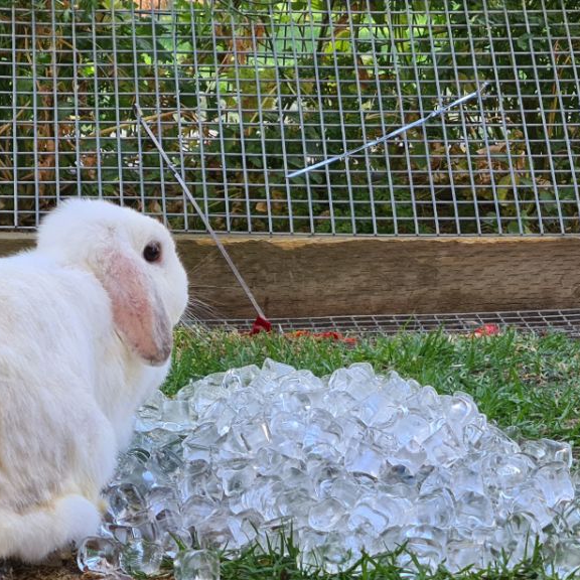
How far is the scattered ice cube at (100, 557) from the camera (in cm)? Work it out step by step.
Edge pixels: (76, 555), (119, 555)
Physical span: about 9.9 cm
Apparent span = 119 - 76 = 43 px
Focal length: about 1250 px
Depth = focal length * physical span / apparent span = 1250 * 9.9 / 43 = 287.8 cm
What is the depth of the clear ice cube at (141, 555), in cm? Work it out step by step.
Edge pixels: (123, 556), (164, 556)
Physical span: about 9.5 cm
Apparent span = 164 - 123 = 41 px
Depth = focal length * physical span / apparent span = 1250 * 9.5 / 41 = 289.6 cm
